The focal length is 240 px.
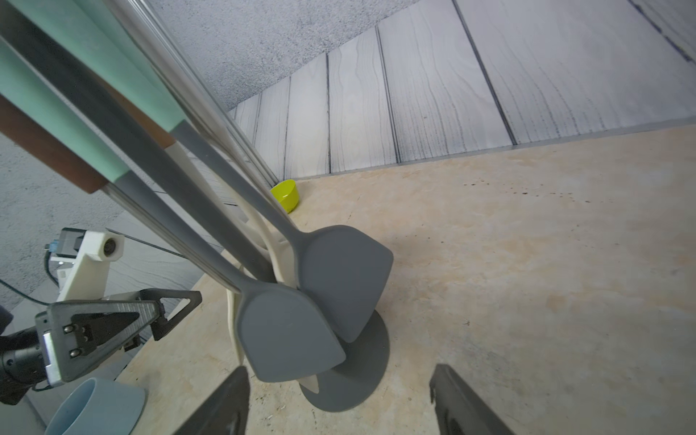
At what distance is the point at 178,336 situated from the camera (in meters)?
0.531

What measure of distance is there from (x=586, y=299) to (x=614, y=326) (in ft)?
0.090

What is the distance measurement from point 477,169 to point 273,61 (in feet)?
1.704

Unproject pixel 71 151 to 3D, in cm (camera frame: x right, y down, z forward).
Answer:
(-14.1, -3.9, 12.6)

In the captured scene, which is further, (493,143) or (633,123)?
(493,143)

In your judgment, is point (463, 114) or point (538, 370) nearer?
point (538, 370)

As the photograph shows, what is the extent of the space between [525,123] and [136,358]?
35.63 inches

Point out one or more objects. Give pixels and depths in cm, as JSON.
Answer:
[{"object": "pale blue cup", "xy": [98, 410], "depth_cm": 38.7}]

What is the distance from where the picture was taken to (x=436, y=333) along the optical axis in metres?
0.288

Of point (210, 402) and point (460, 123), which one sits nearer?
point (210, 402)

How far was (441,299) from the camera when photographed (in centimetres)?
31.0

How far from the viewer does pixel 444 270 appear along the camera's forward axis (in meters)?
0.333

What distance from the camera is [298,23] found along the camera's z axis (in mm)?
507

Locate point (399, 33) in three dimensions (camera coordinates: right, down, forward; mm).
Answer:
(98, -325, 428)

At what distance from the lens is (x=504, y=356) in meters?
0.244

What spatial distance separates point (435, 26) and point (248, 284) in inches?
18.22

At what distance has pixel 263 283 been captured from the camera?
200mm

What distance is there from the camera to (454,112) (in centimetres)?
45.4
